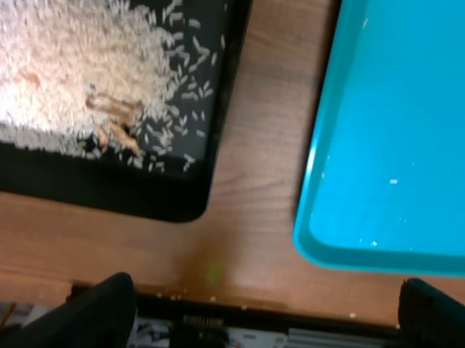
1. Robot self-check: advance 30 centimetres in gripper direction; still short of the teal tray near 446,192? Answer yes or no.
No
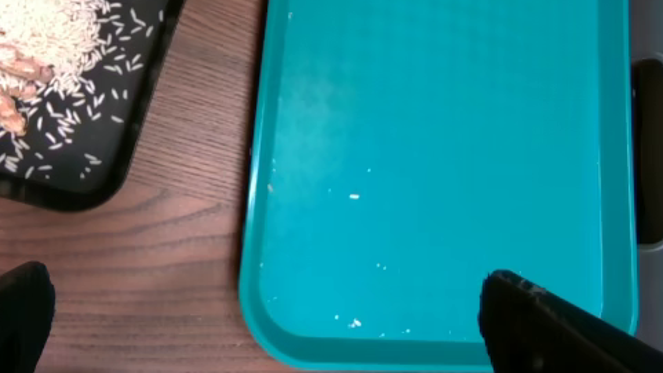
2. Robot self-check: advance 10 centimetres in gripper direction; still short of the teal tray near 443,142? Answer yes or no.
Yes
